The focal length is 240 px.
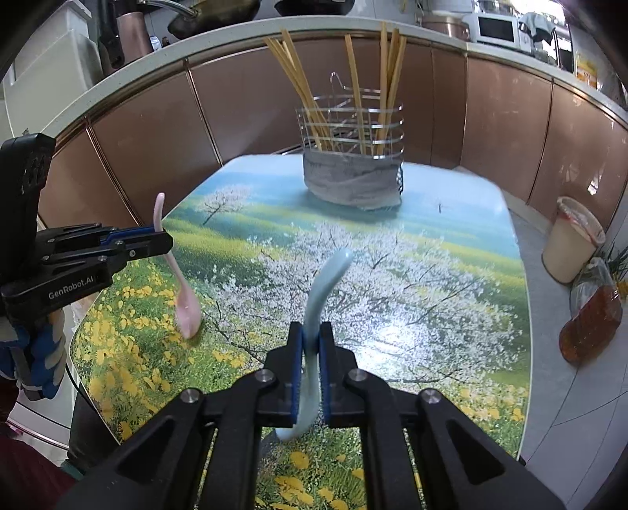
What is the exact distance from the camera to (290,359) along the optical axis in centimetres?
9.3

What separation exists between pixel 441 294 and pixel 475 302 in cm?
3.9

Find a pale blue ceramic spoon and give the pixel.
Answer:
[325, 283]

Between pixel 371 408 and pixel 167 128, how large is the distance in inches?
23.60

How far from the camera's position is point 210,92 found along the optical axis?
40.7 cm

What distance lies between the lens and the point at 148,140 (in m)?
0.399

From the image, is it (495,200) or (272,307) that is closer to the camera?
(272,307)

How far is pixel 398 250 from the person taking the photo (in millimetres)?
261

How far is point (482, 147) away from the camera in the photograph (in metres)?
0.875

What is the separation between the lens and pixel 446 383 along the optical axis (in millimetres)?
157

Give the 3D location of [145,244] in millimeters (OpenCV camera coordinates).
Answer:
(-123, -15, 148)

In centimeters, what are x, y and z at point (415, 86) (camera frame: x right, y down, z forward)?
(37.9, -64.8, 63.4)

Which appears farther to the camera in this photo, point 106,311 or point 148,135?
point 148,135

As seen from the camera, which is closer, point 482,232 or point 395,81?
point 395,81

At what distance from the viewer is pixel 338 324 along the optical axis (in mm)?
214

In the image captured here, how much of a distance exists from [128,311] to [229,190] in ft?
0.933

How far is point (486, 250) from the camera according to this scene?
0.777 ft

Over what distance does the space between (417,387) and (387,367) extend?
0.101 ft
